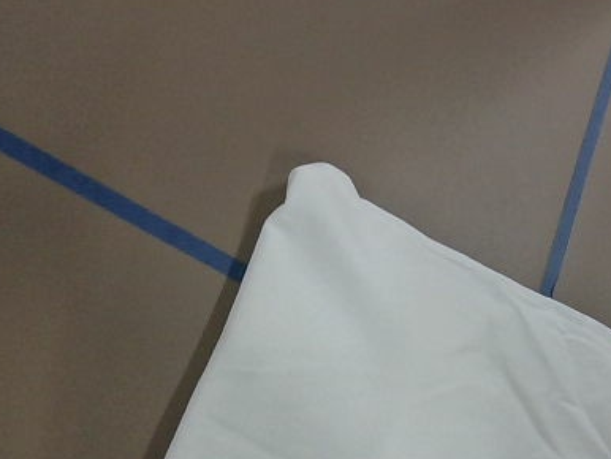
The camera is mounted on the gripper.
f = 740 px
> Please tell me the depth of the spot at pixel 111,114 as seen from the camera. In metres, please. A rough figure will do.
roughly 0.36 metres
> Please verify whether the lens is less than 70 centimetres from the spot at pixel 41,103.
yes
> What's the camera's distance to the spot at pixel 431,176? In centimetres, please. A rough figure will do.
roughly 41 centimetres
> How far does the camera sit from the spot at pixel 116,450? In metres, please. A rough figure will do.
roughly 0.31 metres
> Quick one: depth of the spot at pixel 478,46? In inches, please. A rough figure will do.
roughly 18 inches
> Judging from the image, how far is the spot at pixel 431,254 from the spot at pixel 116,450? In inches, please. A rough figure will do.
roughly 7 inches
